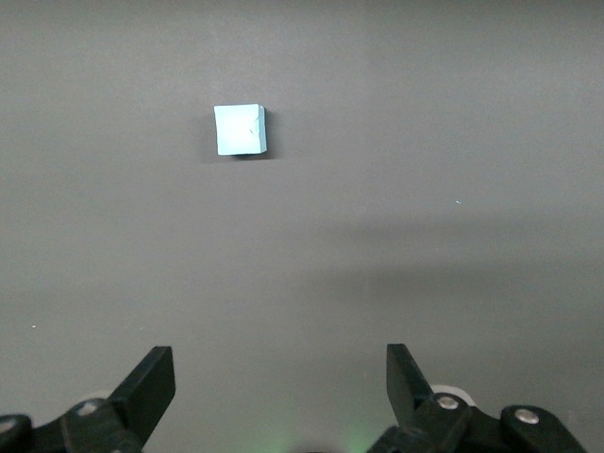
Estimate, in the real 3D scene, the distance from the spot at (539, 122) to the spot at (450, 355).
Approx. 38.3 cm.

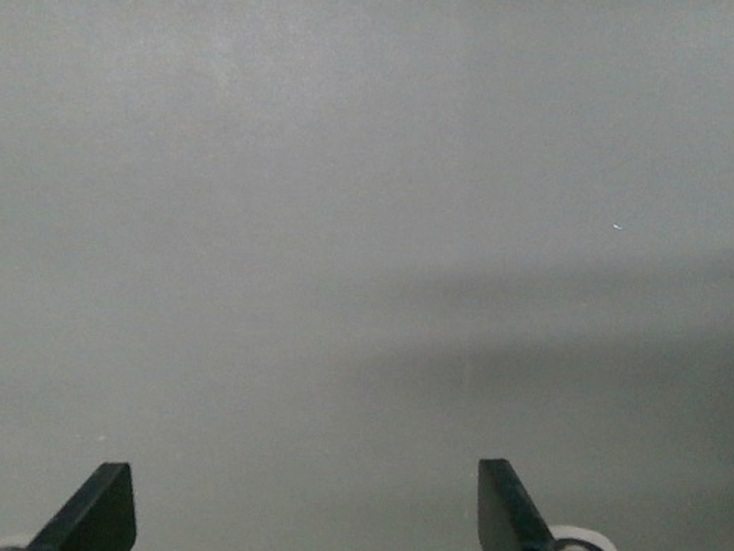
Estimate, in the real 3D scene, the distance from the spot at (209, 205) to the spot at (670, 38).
Approx. 42.7 cm.

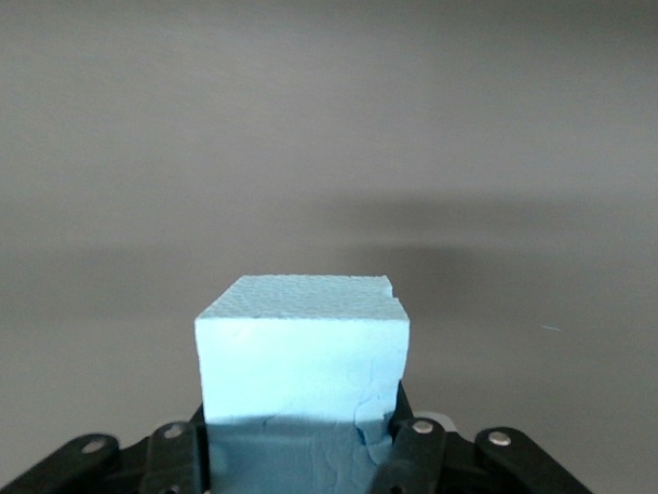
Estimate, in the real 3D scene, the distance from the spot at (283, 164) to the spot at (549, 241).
Approx. 25.4 cm.

